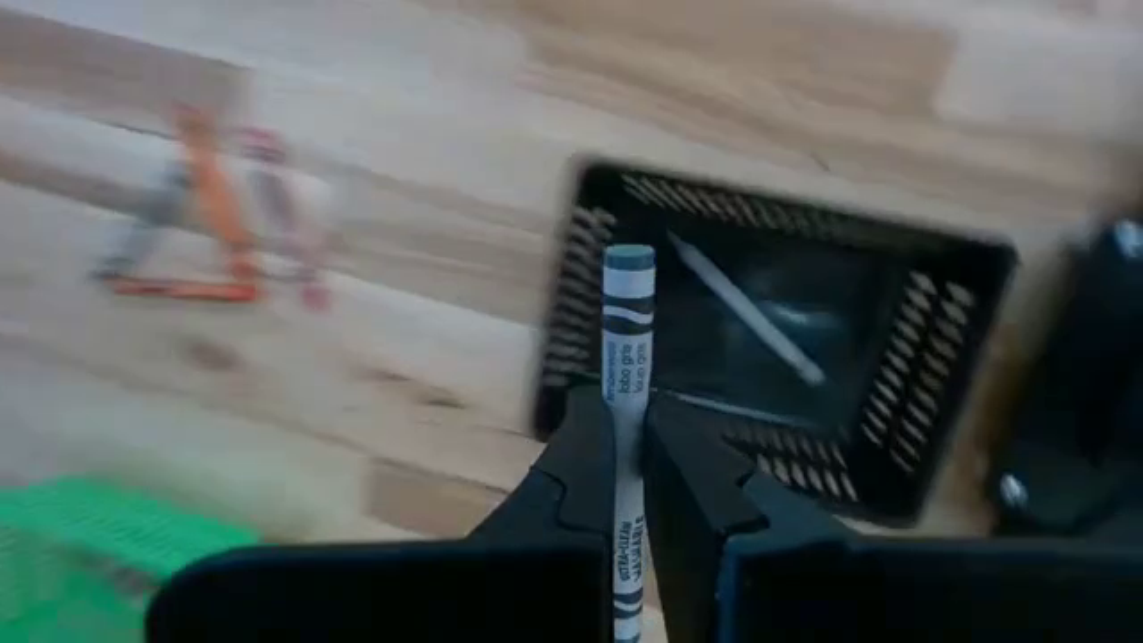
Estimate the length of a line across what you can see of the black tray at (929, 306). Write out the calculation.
True size ≈ 15.8 cm
Edge pixels: (549, 300), (968, 388)
Size in the image = √((968 − 549)² + (388 − 300)²) = 428 px
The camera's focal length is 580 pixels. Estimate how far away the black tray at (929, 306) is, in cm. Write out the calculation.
Distance from the camera = focal length × true size / size in the image = 580 × 15.8 / 428 = 21.4 cm
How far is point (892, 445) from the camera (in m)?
0.24
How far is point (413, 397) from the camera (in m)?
0.30
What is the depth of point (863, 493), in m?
0.23
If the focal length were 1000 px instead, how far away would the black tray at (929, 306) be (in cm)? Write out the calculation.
Distance from the camera = focal length × true size / size in the image = 1000 × 15.8 / 428 = 36.9 cm
